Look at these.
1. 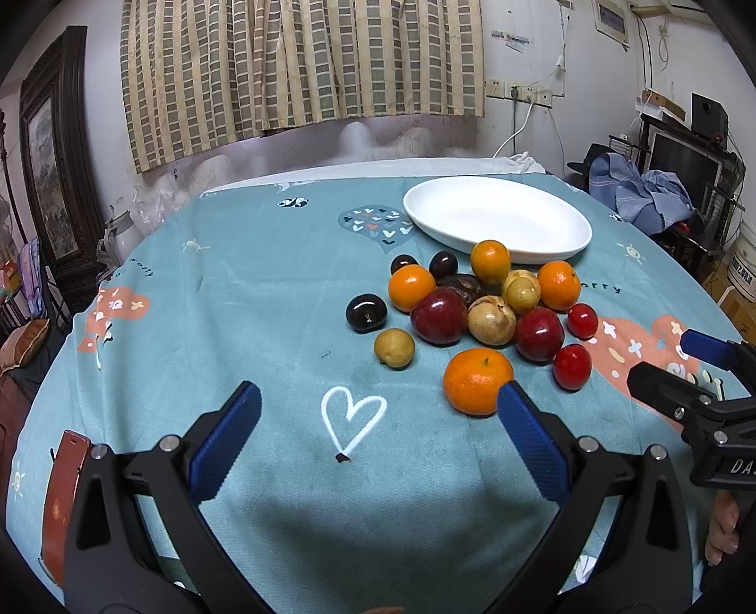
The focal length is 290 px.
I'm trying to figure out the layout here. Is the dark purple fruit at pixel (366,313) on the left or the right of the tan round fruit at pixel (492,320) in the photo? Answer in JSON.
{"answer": "left"}
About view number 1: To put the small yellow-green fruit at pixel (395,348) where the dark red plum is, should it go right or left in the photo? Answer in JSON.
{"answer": "right"}
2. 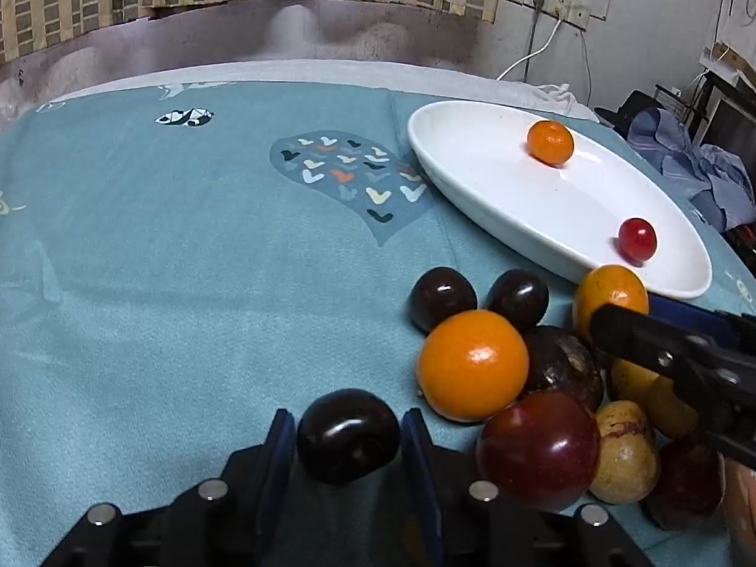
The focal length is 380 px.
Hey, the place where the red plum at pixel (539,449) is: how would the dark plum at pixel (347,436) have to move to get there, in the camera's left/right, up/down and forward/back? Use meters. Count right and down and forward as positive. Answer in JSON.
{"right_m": 0.053, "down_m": 0.003, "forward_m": -0.012}
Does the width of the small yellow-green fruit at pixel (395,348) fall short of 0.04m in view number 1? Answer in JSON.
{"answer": true}
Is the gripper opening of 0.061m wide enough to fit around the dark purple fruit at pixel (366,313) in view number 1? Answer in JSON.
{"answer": true}
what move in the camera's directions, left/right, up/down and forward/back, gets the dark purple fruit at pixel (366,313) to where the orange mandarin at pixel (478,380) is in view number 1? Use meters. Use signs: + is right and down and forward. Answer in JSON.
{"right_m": 0.065, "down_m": 0.036, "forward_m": -0.068}
